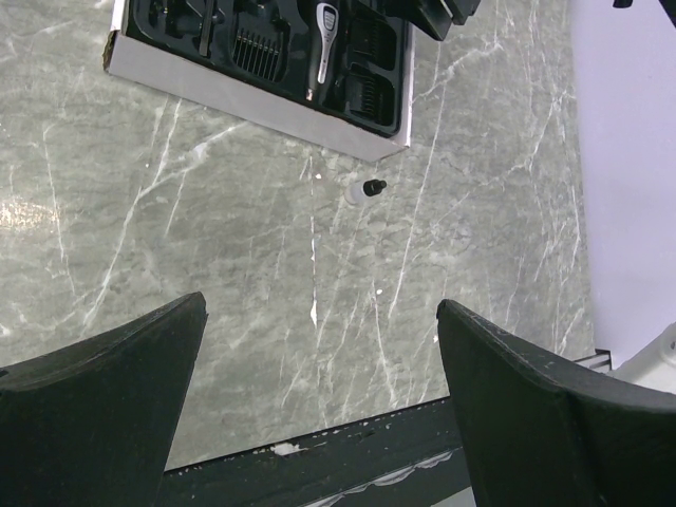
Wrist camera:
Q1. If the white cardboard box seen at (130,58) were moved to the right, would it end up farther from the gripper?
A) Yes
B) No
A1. B

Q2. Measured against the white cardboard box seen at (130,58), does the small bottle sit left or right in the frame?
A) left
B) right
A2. B

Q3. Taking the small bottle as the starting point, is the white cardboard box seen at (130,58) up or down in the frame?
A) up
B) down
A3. A

